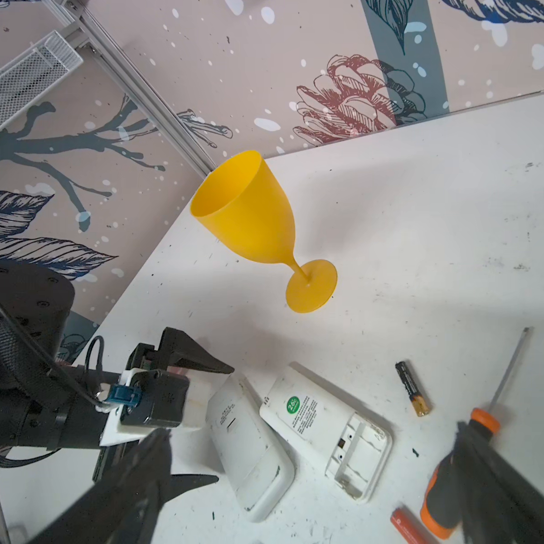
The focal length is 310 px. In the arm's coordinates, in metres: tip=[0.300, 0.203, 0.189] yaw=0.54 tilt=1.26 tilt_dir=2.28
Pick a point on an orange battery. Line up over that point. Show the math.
Orange battery: pixel (408, 525)
Spot straight below the gripper: (423, 508)
Gap right in the image ≈ -0.015 m
Gap up in the image ≈ -0.006 m
Image right, in the arm's axes = (cos(yaw), sin(yaw)) = (cos(0.54), sin(0.54)) = (0.858, 0.514)
Image up, in the arm's axes = (-sin(yaw), cos(yaw)) = (-0.514, 0.858)
Move = gap right × image right + gap up × image up = -0.015 × (0.858, 0.514) + (-0.006) × (-0.514, 0.858) = (-0.010, -0.013) m
New position = tip + move = (0.300, 0.203) + (-0.010, -0.013) = (0.290, 0.190) m
Length of the move = √((-0.010)² + (-0.013)²) = 0.016 m
Lined up before the move (within 0.02 m)? 0.016 < 0.02, so yes
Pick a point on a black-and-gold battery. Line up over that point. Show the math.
Black-and-gold battery: pixel (413, 389)
Spot straight below the gripper: (423, 508)
Gap right in the image ≈ 0.008 m (measured parallel to the ground, though from here the point appears left of the landing spot)
Gap up in the image ≈ 0.076 m
Image right, in the arm's axes = (cos(yaw), sin(yaw)) = (cos(0.54), sin(0.54)) = (0.858, 0.514)
Image up, in the arm's axes = (-sin(yaw), cos(yaw)) = (-0.514, 0.858)
Move = gap right × image right + gap up × image up = 0.008 × (0.858, 0.514) + 0.076 × (-0.514, 0.858) = (-0.032, 0.069) m
New position = tip + move = (0.300, 0.203) + (-0.032, 0.069) = (0.268, 0.272) m
Length of the move = √((-0.032)² + 0.069²) = 0.076 m
Lined up before the move (within 0.02 m)? 0.076 ≥ 0.02, so no
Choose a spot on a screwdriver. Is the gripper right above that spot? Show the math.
Screwdriver: pixel (441, 494)
Spot straight below the gripper: (423, 508)
Gap right in the image ≈ 0.013 m
Gap up in the image ≈ 0.006 m
Image right, in the arm's axes = (cos(yaw), sin(yaw)) = (cos(0.54), sin(0.54)) = (0.858, 0.514)
Image up, in the arm's axes = (-sin(yaw), cos(yaw)) = (-0.514, 0.858)
Move = gap right × image right + gap up × image up = 0.013 × (0.858, 0.514) + 0.006 × (-0.514, 0.858) = (0.008, 0.012) m
New position = tip + move = (0.300, 0.203) + (0.008, 0.012) = (0.308, 0.215) m
Length of the move = √(0.008² + 0.012²) = 0.014 m
Lined up (within 0.02 m)? 0.014 < 0.02, so yes
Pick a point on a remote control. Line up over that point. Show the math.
Remote control: pixel (323, 424)
Spot straight below the gripper: (423, 508)
Gap right in the image ≈ -0.071 m
Gap up in the image ≈ 0.060 m
Image right, in the arm's axes = (cos(yaw), sin(yaw)) = (cos(0.54), sin(0.54)) = (0.858, 0.514)
Image up, in the arm's axes = (-sin(yaw), cos(yaw)) = (-0.514, 0.858)
Move = gap right × image right + gap up × image up = -0.071 × (0.858, 0.514) + 0.060 × (-0.514, 0.858) = (-0.092, 0.015) m
New position = tip + move = (0.300, 0.203) + (-0.092, 0.015) = (0.208, 0.218) m
Length of the move = √((-0.092)² + 0.015²) = 0.093 m
Lined up before the move (within 0.02 m)? 0.093 ≥ 0.02, so no
